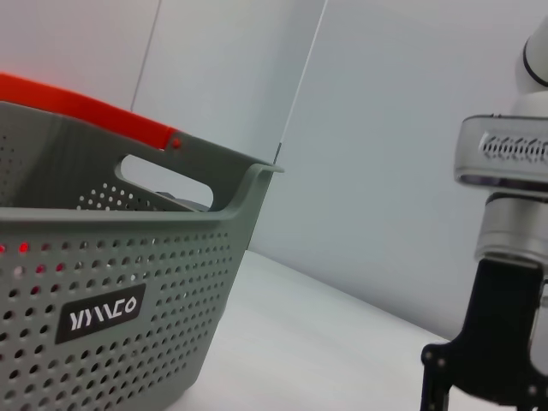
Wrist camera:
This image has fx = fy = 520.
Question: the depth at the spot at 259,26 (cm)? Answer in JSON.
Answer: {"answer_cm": 76.6}

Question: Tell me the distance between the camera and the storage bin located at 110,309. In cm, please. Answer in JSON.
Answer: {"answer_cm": 27.6}

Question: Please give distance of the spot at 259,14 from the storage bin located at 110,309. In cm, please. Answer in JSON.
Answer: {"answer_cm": 58.8}

